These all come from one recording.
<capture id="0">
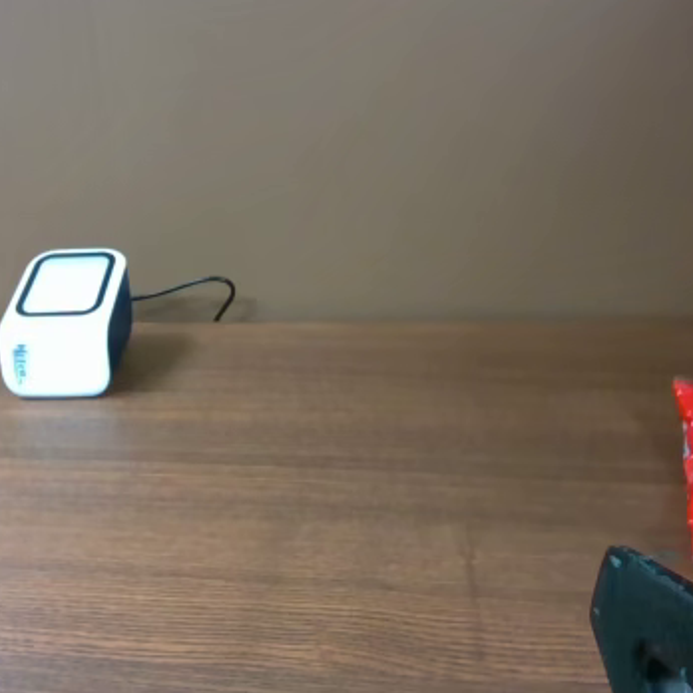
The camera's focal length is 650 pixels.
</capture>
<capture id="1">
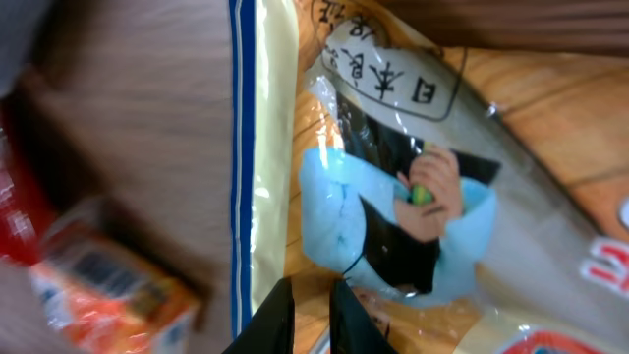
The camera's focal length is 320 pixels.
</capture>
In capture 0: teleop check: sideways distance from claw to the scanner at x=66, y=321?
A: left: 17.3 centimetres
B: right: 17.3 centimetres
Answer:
A
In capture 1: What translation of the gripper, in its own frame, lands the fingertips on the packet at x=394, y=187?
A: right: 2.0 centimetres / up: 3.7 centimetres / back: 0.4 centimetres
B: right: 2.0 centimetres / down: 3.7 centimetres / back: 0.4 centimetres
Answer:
A
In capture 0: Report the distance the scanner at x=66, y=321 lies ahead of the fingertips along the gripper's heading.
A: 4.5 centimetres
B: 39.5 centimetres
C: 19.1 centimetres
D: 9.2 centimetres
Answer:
B
